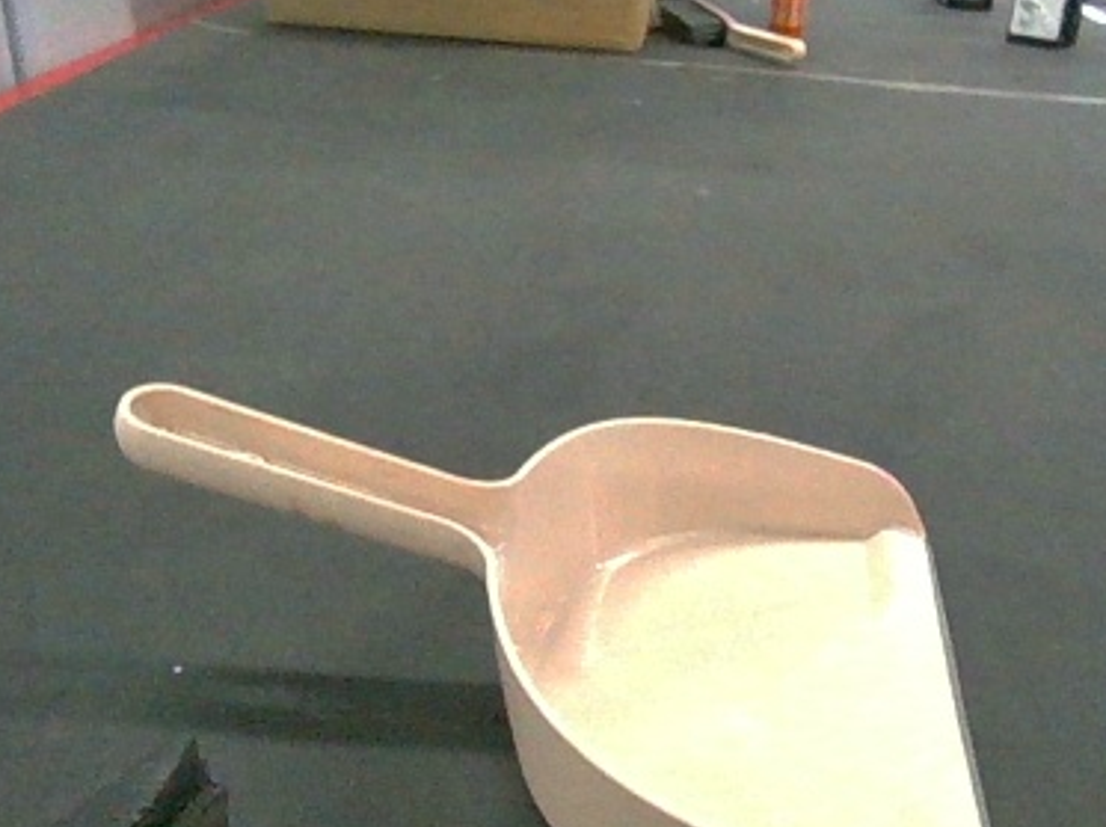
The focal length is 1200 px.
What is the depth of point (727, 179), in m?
1.01
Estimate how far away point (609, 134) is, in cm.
111.5
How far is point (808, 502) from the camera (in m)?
0.51
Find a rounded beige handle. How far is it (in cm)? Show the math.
Location: (185, 434)
Endpoints: (115, 414), (496, 529)
Size in the image = sqrt((496 - 115)**2 + (529 - 414)**2) = 398 px
Actual size ~ 12.6 cm
Depth = focal length * actual size / size in the image = 1200 * 12.6 / 398 = 38.0 cm
